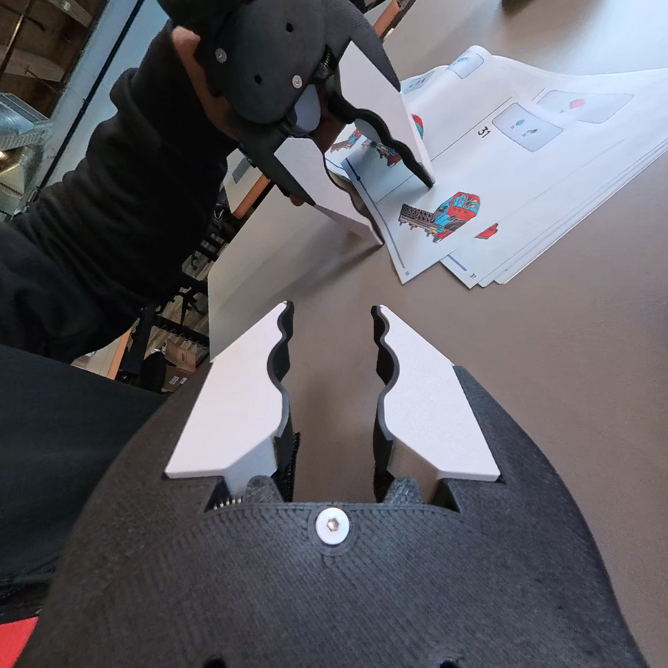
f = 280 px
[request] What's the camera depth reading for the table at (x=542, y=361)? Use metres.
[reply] 0.125
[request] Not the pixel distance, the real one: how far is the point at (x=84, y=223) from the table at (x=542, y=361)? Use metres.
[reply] 0.370
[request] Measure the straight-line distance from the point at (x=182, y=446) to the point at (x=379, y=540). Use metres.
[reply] 0.049
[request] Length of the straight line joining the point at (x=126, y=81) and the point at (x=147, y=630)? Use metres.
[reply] 0.320
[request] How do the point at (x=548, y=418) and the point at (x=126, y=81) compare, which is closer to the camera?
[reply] point at (x=548, y=418)
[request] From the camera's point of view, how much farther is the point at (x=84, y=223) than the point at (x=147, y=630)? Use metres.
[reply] 0.221
